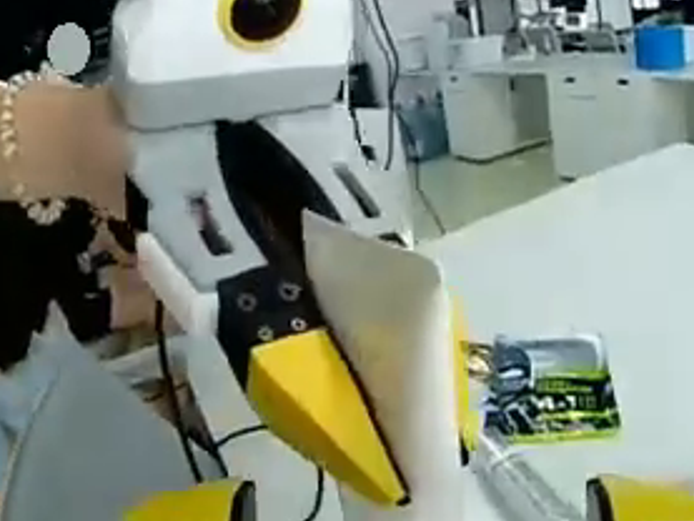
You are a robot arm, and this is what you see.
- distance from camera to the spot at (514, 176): 3345 mm
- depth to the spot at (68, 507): 268 mm
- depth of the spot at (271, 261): 146 mm
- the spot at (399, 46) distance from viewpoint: 4239 mm
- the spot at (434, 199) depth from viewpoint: 3283 mm
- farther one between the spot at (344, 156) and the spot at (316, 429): the spot at (344, 156)
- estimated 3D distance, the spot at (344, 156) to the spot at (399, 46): 4460 mm
